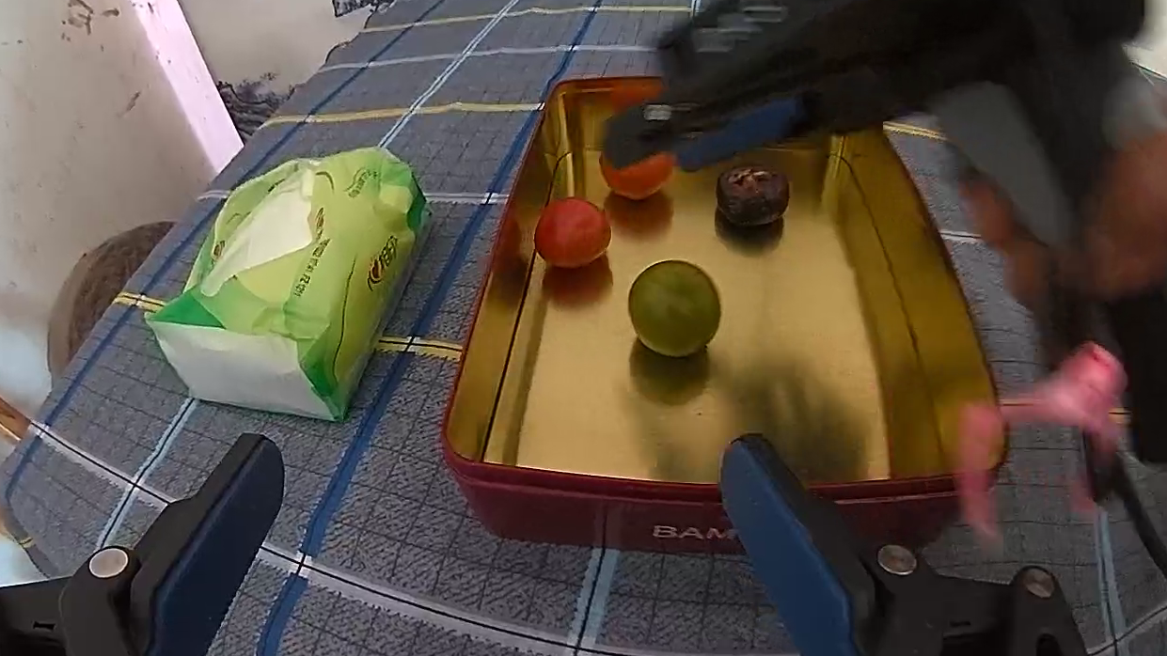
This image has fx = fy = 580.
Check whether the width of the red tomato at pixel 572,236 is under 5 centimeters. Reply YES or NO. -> YES.
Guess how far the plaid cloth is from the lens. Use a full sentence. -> The picture puts the plaid cloth at a depth of 15.9 centimeters.
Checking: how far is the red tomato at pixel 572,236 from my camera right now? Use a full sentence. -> The red tomato at pixel 572,236 has a depth from the camera of 25.5 centimeters.
